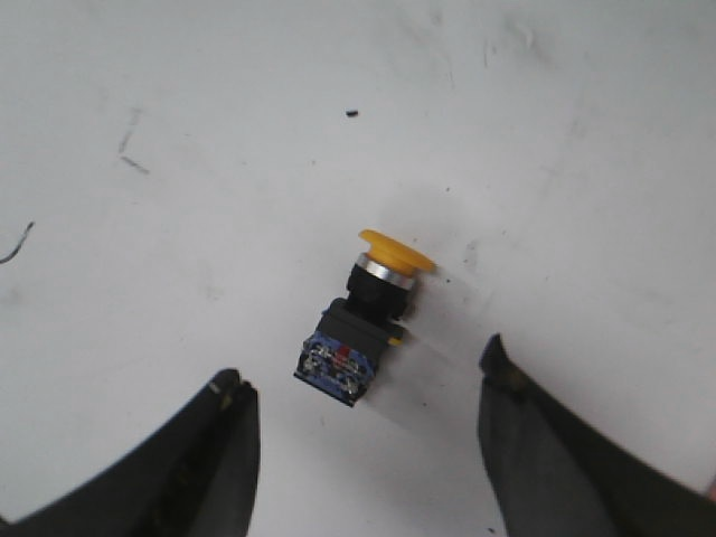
Question: Which one is more distant from the lens: pixel (597, 461) or pixel (359, 370)?
Answer: Pixel (359, 370)

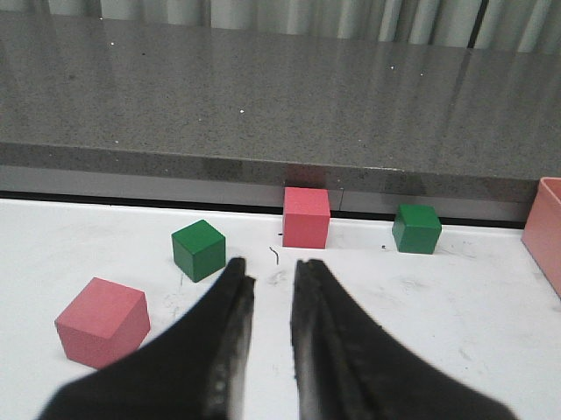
Question: Which one is more distant from the lens: pixel (422, 210) or pixel (293, 105)?
Answer: Pixel (293, 105)

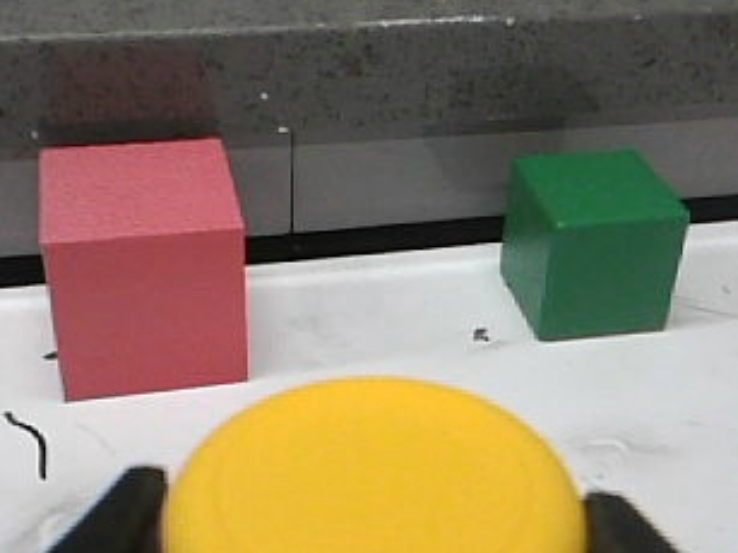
Question: Which one is more distant from the lens: pixel (734, 248) or pixel (585, 308)?
Answer: Pixel (734, 248)

